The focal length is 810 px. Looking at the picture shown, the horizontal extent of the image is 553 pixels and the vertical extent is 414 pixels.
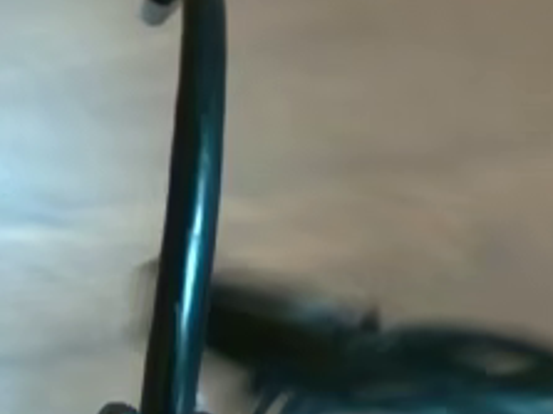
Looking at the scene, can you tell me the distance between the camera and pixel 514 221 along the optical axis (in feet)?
2.106

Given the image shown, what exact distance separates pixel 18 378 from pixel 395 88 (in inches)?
12.97

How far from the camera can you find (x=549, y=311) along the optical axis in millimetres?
652

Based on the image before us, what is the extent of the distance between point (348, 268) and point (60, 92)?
0.228 metres

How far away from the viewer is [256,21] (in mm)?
542

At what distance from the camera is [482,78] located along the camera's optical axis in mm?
637

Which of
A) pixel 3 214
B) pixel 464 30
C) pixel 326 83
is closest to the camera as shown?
pixel 3 214

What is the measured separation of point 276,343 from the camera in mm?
517

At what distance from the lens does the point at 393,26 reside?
1.965ft

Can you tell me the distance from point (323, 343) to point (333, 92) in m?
0.171

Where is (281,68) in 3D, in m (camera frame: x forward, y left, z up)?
(0.549, -0.002, 0.095)

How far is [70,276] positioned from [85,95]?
0.110 meters

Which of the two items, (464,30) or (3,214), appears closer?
(3,214)

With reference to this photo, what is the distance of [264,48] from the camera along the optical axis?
0.543 metres

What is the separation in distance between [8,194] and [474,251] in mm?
345

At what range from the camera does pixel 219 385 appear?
0.509m

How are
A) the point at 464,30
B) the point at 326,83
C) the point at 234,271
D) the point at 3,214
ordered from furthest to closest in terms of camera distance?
the point at 464,30 → the point at 326,83 → the point at 234,271 → the point at 3,214

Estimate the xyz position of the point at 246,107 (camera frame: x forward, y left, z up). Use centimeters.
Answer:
(53.4, 2.1, 6.6)

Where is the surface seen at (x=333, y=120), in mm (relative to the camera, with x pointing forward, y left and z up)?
(567, -38, 61)

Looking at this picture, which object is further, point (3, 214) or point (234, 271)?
point (234, 271)

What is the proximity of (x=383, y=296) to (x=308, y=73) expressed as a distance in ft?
0.534

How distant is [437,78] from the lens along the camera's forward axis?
615 millimetres

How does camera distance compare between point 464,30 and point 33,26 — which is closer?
point 33,26
